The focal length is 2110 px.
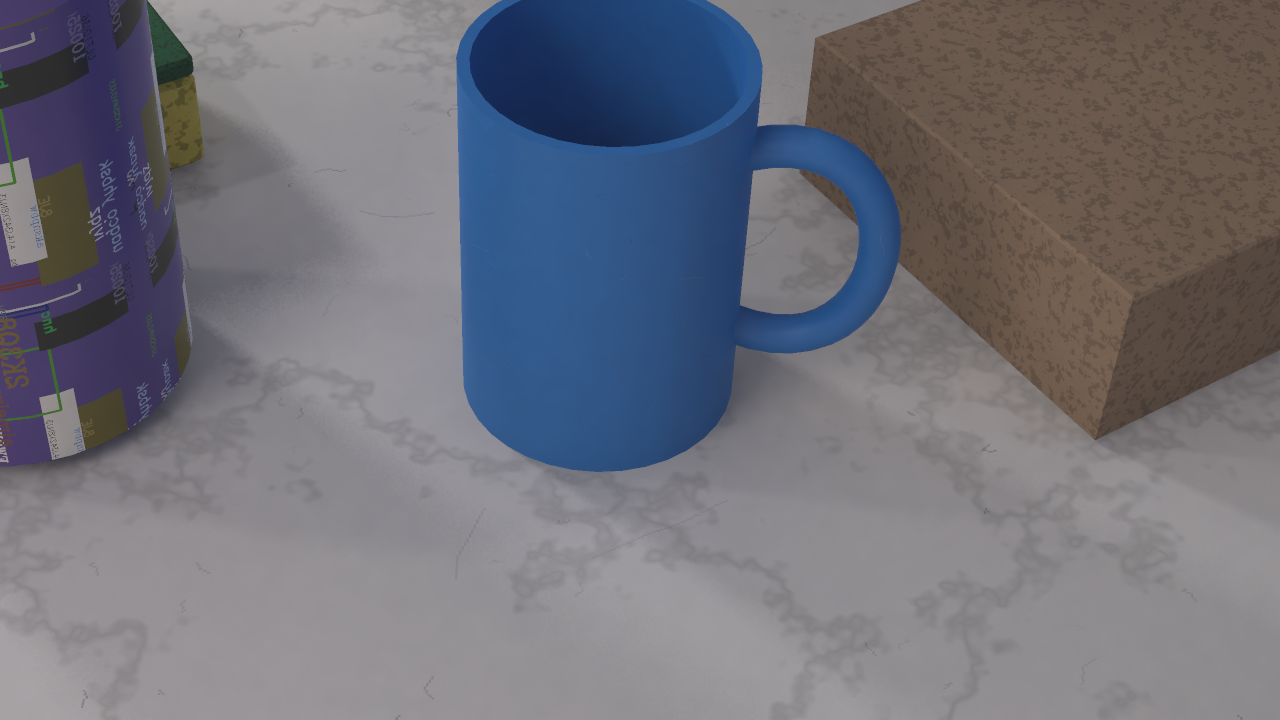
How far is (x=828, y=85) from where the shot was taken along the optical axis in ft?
1.906

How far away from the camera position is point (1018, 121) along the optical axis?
1.813ft

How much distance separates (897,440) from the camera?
1.748 feet

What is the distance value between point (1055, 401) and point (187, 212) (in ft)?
0.794

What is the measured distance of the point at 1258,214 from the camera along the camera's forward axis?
1.733 feet

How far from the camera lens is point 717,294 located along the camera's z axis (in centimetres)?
49.8

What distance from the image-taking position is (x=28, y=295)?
47.3cm

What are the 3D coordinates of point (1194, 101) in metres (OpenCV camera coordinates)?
(0.148, -0.069, 0.563)

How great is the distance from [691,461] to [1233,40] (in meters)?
0.198

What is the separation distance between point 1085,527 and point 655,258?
0.128 meters

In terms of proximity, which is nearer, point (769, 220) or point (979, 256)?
point (979, 256)

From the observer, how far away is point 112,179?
18.53 inches

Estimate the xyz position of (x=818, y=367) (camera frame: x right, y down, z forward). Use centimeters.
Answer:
(4.7, 0.2, 55.1)

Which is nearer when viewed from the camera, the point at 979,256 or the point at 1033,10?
the point at 979,256

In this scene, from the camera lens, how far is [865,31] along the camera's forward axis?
580 mm

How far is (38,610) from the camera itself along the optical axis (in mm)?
481

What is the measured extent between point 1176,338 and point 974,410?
0.176 ft

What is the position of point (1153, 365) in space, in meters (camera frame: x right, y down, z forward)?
(0.128, 0.001, 0.528)

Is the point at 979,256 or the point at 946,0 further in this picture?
the point at 946,0

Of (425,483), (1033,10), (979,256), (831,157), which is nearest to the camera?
(831,157)

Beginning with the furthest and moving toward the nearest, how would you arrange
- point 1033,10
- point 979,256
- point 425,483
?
1. point 1033,10
2. point 979,256
3. point 425,483

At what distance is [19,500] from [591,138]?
165 mm

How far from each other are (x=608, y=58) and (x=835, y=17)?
0.173m
